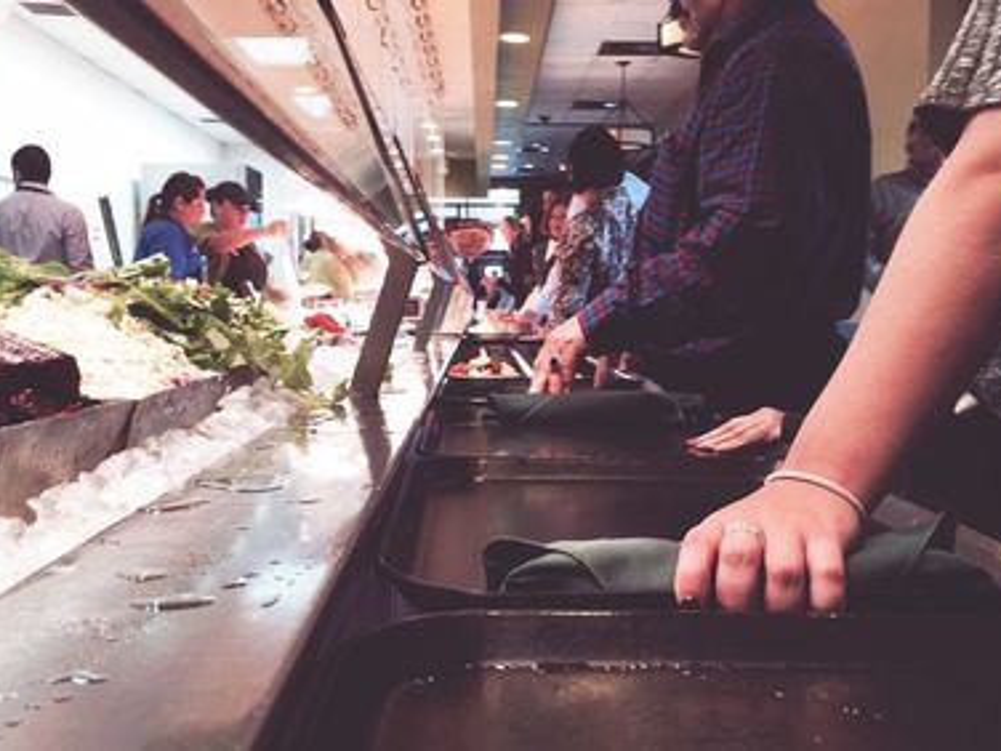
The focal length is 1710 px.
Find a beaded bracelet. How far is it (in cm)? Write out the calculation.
Position in the image: (821, 486)
Endpoints: (773, 472), (863, 504)
Apparent size = √((863 - 773)² + (504 - 472)²) = 96 px
Actual size ≈ 5.6 cm
Distance = focal length · actual size / apparent size = 1710 · 5.6 / 96 = 99.8 cm
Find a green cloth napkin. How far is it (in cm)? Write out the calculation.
Position in the image: (658, 565)
Endpoints: (488, 565), (983, 571)
Apparent size = √((983 - 488)² + (571 - 565)²) = 495 px
Actual size ≈ 27.0 cm
Distance = focal length · actual size / apparent size = 1710 · 27.0 / 495 = 93.3 cm
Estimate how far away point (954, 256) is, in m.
1.034
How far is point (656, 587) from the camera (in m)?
0.925
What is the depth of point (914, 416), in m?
1.022
